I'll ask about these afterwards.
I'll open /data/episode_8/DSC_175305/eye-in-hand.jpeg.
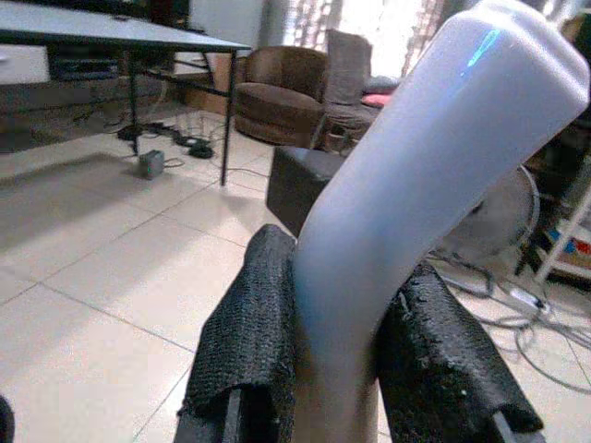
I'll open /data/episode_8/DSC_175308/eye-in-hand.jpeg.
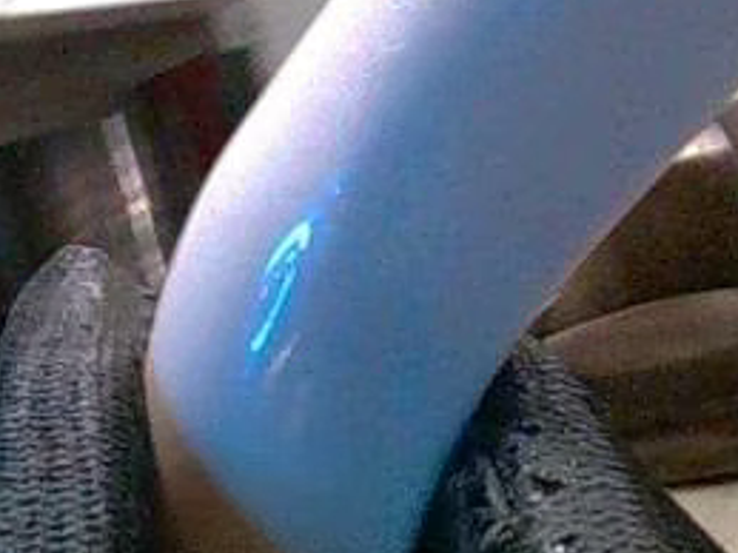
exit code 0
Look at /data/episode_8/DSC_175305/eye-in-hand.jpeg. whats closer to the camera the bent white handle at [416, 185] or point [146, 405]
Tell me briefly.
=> Going with the bent white handle at [416, 185].
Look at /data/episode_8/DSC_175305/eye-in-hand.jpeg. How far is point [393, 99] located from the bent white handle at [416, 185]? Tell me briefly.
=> Somewhere around 0.017 metres.
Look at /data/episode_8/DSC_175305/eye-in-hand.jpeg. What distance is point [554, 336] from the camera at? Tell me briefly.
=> Looks like 1.172 metres.
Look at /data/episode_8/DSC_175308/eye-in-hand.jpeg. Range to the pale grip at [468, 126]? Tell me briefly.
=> Roughly 0.068 metres.
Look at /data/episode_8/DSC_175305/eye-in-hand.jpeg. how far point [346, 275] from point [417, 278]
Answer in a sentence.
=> They're about 0.015 metres apart.
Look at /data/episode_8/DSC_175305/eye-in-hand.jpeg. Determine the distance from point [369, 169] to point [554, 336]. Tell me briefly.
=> About 1.416 metres.
